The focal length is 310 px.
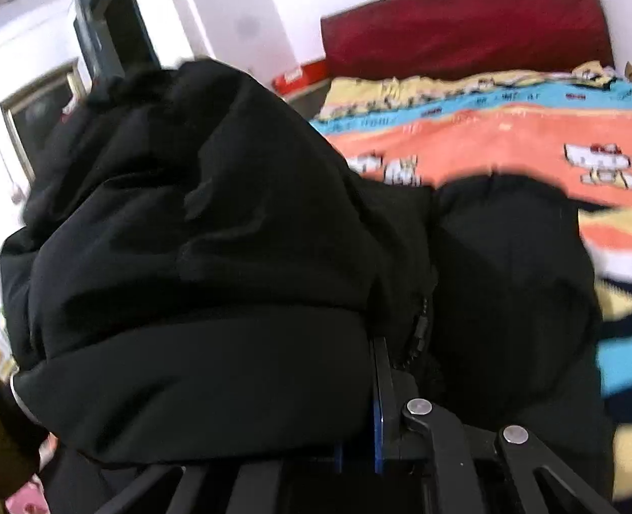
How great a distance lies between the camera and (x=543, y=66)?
895 millimetres

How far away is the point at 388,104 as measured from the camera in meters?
1.139

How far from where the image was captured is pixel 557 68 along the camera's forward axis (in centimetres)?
86.2

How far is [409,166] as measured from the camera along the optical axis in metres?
0.574

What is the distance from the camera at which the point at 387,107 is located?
3.640 feet

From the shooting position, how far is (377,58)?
1.286m

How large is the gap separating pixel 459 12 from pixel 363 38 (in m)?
0.498

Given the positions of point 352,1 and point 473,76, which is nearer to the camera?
point 473,76

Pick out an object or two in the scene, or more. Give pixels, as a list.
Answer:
- doorway (119, 20)

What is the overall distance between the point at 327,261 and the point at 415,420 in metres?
0.052

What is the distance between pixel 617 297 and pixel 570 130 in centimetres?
54.7

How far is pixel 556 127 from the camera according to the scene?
51.9 centimetres

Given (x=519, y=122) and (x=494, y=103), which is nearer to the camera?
(x=519, y=122)

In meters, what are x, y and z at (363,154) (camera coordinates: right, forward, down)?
(0.111, 0.719, -0.249)

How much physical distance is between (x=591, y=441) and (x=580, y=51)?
1.551m

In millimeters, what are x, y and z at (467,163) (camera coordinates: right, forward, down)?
(275, 505, -177)

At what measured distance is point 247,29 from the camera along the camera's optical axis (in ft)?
4.314

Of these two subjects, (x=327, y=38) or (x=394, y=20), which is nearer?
(x=394, y=20)
